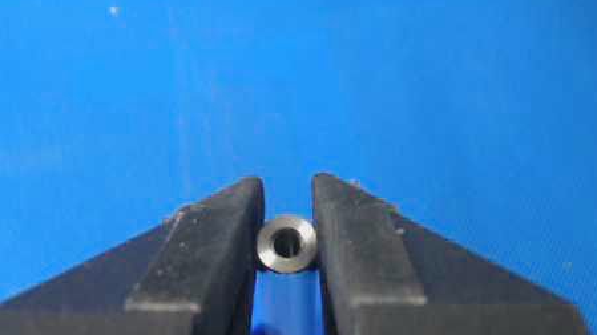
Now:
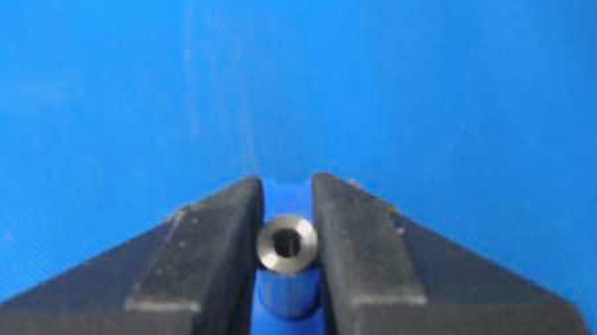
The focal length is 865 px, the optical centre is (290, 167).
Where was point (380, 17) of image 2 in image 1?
[360, 88]
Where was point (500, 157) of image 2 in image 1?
[471, 219]
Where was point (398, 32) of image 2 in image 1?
[376, 101]
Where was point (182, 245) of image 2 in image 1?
on the gripper
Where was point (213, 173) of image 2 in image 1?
hidden
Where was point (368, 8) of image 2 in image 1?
[349, 79]
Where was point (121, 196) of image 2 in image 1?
hidden
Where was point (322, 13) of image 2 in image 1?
[306, 84]
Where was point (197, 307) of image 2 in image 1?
on the gripper
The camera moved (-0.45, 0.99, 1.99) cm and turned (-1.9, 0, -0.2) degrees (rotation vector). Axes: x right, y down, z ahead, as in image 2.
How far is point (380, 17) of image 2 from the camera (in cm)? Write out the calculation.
In image 1: (360, 88)
Lens distortion: small
With the camera's turn undone = (360, 88) rotated by (1.9, 0, 0.2) degrees = (361, 59)
Parallax in y = 59 - 17 = 42 px
Pixels from centre = 59 - 167 = -108 px
Depth = (focal length * move down - pixels from centre * move ahead) / parallax = (865 * 0.99 - (-108) * 1.99) / 42 = (856.35 - (-214.92)) / 42 = 1071.27 / 42 = 25.5 cm
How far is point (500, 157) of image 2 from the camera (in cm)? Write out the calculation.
In image 1: (471, 219)
Lens distortion: small
With the camera's turn undone = (471, 219) rotated by (1.9, 0, 0.2) degrees = (471, 191)
Parallax in y = 191 - 157 = 34 px
Pixels from centre = 191 - 167 = 24 px
Depth = (focal length * move down - pixels from centre * move ahead) / parallax = (865 * 0.99 - 24 * 1.99) / 34 = (856.35 - 47.76) / 34 = 808.59 / 34 = 23.8 cm
